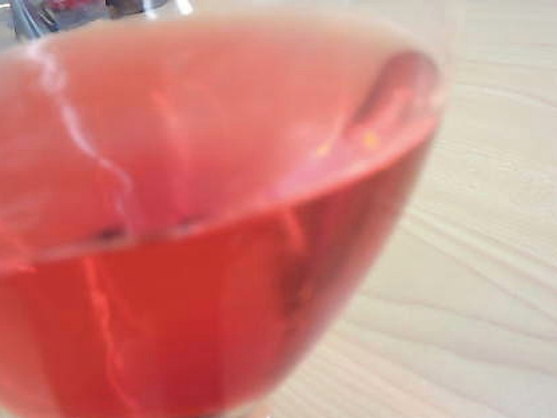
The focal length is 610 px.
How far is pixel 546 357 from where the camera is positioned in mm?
202

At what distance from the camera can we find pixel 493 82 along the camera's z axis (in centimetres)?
39.6

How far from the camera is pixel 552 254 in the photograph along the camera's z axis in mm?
244

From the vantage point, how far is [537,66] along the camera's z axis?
0.404 meters

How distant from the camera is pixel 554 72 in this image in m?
0.388

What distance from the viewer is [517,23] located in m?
0.485

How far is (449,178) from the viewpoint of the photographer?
12.13 inches

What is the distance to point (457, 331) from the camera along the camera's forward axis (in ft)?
0.719

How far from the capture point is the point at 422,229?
276 millimetres

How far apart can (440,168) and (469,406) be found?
151 mm

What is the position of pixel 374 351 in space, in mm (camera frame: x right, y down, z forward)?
(33, 50, 219)

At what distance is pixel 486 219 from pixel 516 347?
77 millimetres

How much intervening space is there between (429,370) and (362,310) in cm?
3.8

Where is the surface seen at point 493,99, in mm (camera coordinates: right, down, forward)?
(130, -67, 374)

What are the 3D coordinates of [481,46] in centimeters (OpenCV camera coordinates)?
(15.2, -12.3, 46.1)

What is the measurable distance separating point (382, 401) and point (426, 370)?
19mm
